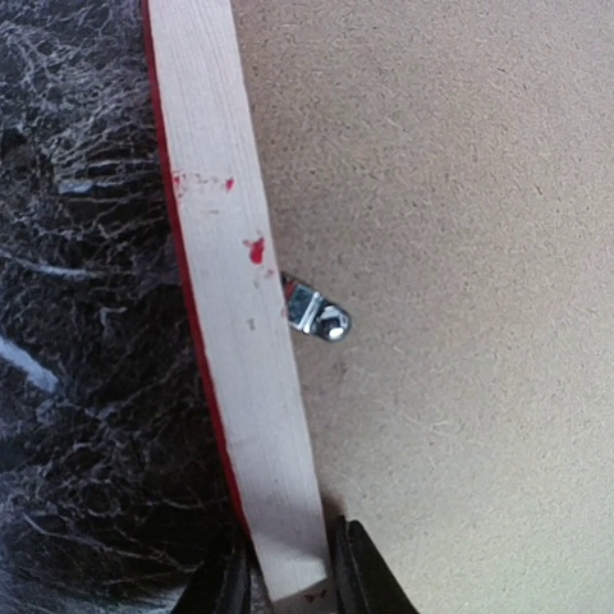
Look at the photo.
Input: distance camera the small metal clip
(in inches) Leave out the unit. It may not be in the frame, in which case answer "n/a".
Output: 4
